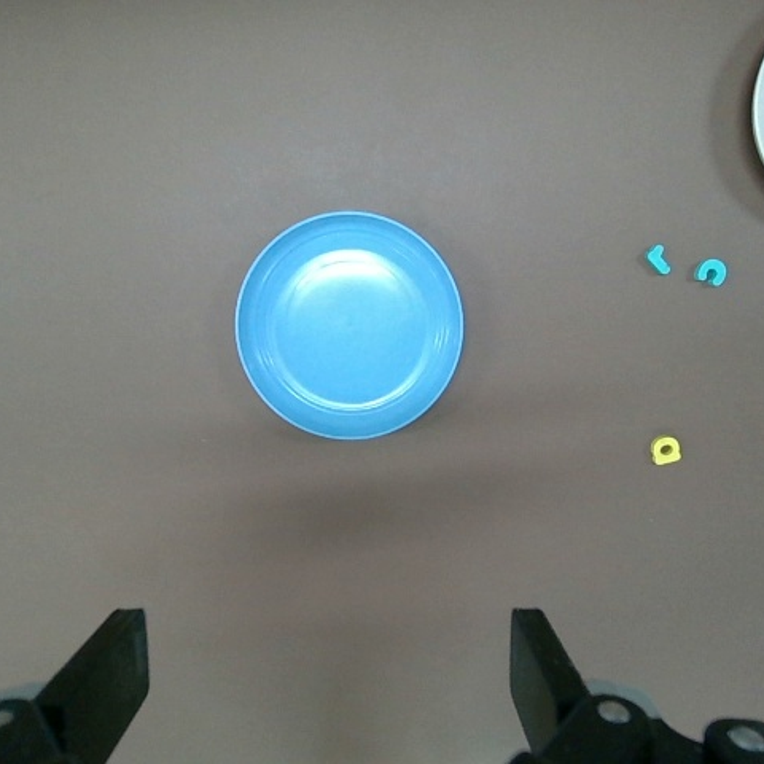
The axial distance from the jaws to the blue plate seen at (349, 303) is 397mm.
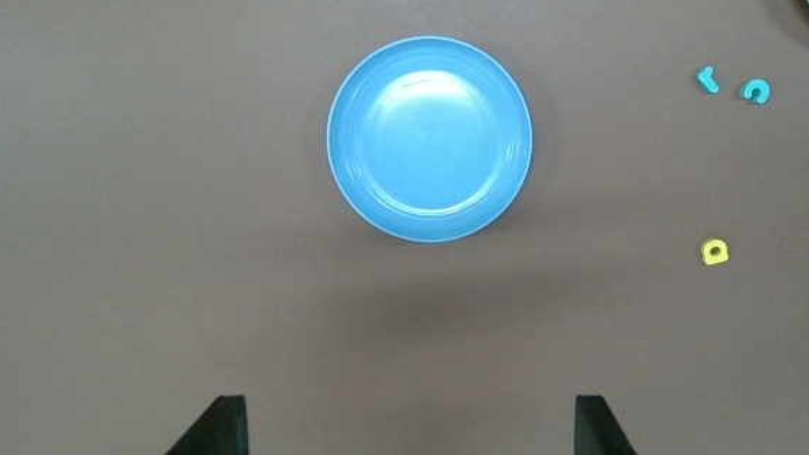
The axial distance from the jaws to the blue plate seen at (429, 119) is 397mm.
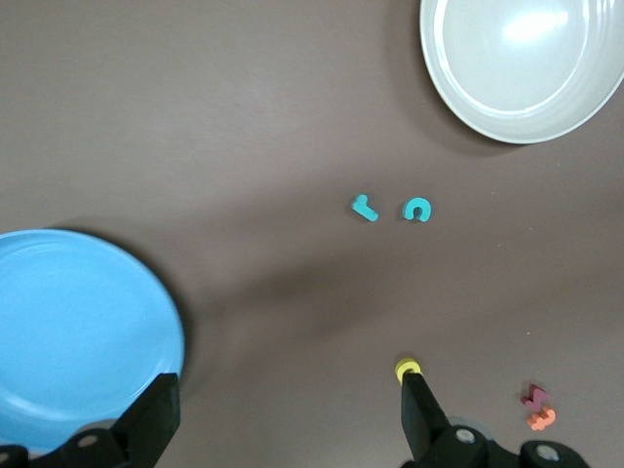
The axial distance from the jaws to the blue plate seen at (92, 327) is 159mm.
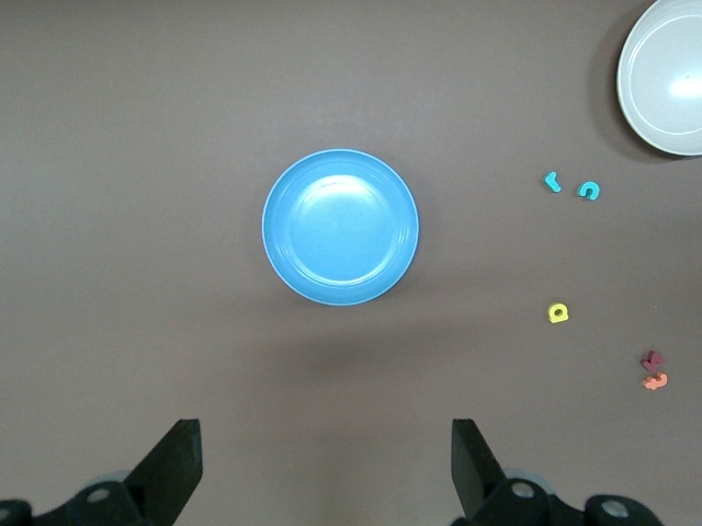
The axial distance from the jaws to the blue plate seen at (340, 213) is 399mm.
